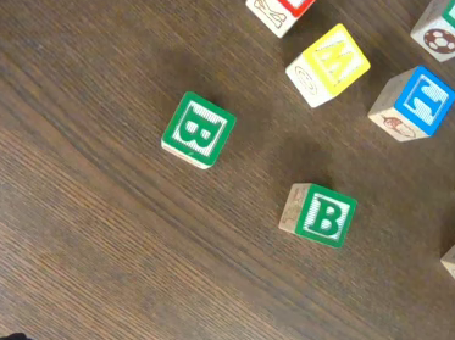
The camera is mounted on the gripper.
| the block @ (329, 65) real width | 3.9 cm. |
